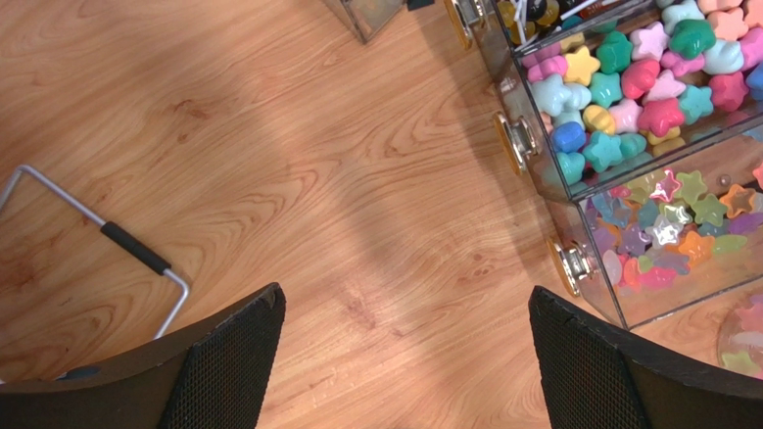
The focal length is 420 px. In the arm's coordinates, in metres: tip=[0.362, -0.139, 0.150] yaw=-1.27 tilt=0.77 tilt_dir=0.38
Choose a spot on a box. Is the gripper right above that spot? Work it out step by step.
Box: at (687, 222)
Where the gripper would land: (422, 242)
Offset right in the image ≈ 0.171 m
Offset up in the image ≈ 0.017 m
Image right, in the arm's axes = (cos(yaw), sin(yaw)) = (cos(-1.27), sin(-1.27)) = (0.296, -0.955)
Image up, in the arm's axes = (-sin(yaw), cos(yaw)) = (0.955, 0.296)
Move = offset right × image right + offset up × image up = 0.171 × (0.296, -0.955) + 0.017 × (0.955, 0.296) = (0.067, -0.158) m
Target = tip + move = (0.362, -0.139) + (0.067, -0.158) = (0.429, -0.297) m
Distance to move = √(0.067² + (-0.158)²) = 0.172 m
Lined up (within 0.02 m)? 0.172 ≥ 0.02, so no
